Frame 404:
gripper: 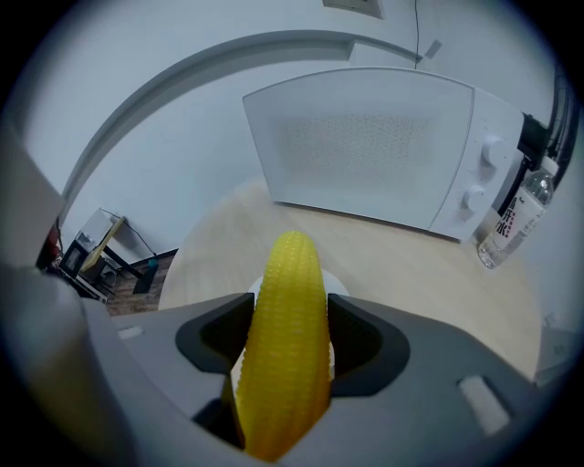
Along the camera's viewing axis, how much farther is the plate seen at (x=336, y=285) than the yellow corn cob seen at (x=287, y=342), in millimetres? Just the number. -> 120
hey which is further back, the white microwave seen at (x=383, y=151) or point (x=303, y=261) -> white microwave seen at (x=383, y=151)
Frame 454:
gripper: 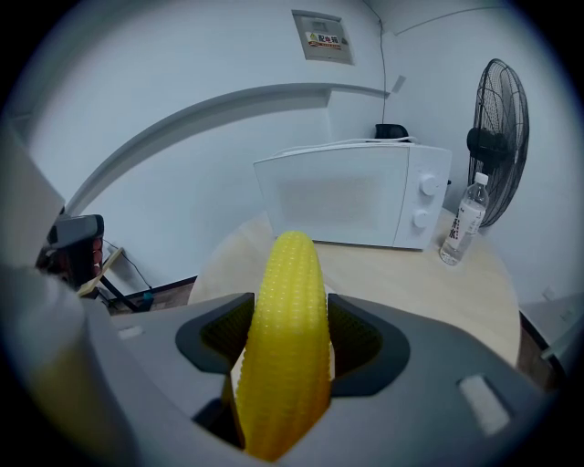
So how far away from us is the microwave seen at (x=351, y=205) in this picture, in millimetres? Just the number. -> 303
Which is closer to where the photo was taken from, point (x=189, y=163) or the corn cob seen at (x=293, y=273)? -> corn cob seen at (x=293, y=273)
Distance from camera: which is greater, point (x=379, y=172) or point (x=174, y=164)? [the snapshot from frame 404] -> point (x=174, y=164)
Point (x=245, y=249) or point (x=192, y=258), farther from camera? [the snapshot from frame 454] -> point (x=192, y=258)
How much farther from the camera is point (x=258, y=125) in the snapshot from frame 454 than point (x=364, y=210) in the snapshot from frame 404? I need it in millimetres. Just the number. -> 652
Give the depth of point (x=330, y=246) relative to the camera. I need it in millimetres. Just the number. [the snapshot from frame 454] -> 390
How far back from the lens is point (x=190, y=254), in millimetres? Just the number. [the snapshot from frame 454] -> 1223
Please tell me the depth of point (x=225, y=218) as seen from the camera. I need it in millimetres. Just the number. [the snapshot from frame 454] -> 1171
